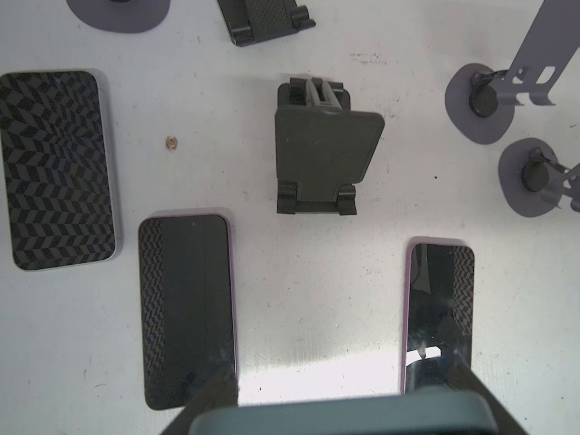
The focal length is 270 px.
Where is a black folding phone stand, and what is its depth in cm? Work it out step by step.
Pixel: (325, 150)
Endpoints: (275, 145), (376, 147)
Size in pixels = sqrt((376 - 275)**2 + (147 - 145)**2) = 101 px
Actual size ~ 7.0 cm
Distance = focal length * actual size / size in pixels = 270 * 7.0 / 101 = 18.7 cm
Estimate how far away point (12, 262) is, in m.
0.217
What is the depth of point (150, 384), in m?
0.226
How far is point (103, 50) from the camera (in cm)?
24.2
